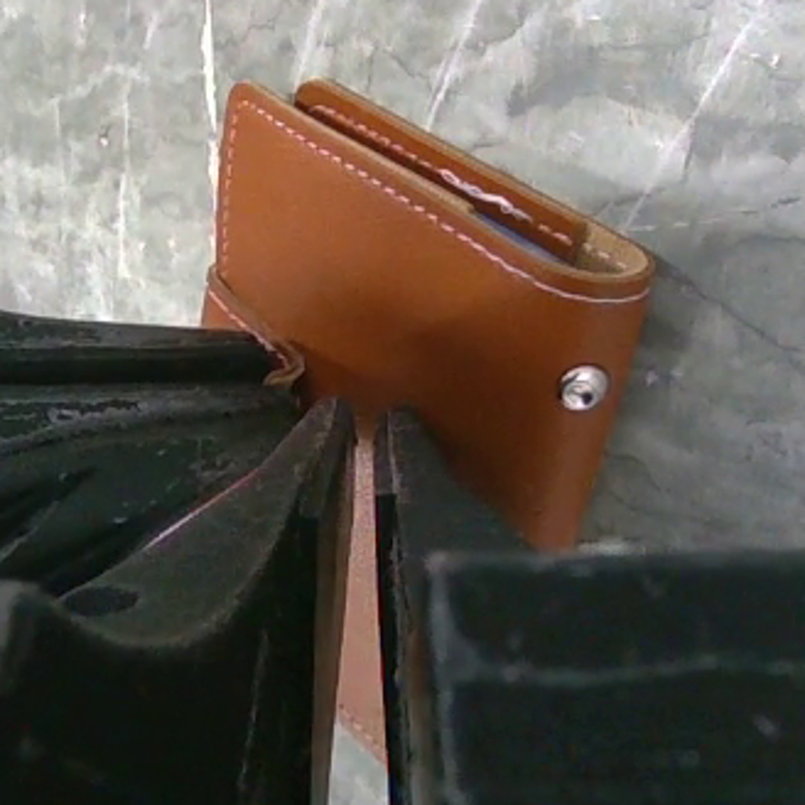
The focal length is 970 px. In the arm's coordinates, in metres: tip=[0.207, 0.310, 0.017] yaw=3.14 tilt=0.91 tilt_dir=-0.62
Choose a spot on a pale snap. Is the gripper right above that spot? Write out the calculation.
Pale snap: at (582, 381)
Going straight down, the gripper lands at: (440, 387)
Gap right in the picture ≈ 0.035 m
Gap up in the picture ≈ 0.018 m
Picture right, in the arm's axes = (cos(yaw), sin(yaw)) = (cos(3.14), sin(3.14)) = (-1.000, 0.002)
Picture up, in the arm's axes = (-sin(yaw), cos(yaw)) = (-0.002, -1.000)
Move = gap right × picture right + gap up × picture up = 0.035 × (-1.000, 0.002) + 0.018 × (-0.002, -1.000) = (-0.035, -0.018) m
Goal = tip + move = (0.207, 0.310) + (-0.035, -0.018) = (0.172, 0.292) m
Length of the move = √((-0.035)² + (-0.018)²) = 0.039 m
Lined up (within 0.02 m)? 0.039 ≥ 0.02, so no
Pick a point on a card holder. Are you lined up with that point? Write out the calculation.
Card holder: at (435, 300)
Going straight down, the gripper lands at: (440, 387)
Gap right in the picture ≈ 0.011 m
Gap up in the picture ≈ 0.022 m
Picture right, in the arm's axes = (cos(yaw), sin(yaw)) = (cos(3.14), sin(3.14)) = (-1.000, 0.002)
Picture up, in the arm's axes = (-sin(yaw), cos(yaw)) = (-0.002, -1.000)
Move = gap right × picture right + gap up × picture up = 0.011 × (-1.000, 0.002) + 0.022 × (-0.002, -1.000) = (-0.011, -0.022) m
Goal = tip + move = (0.207, 0.310) + (-0.011, -0.022) = (0.196, 0.288) m
Length of the move = √((-0.011)² + (-0.022)²) = 0.025 m
Lined up (within 0.02 m)? 0.025 ≥ 0.02, so no
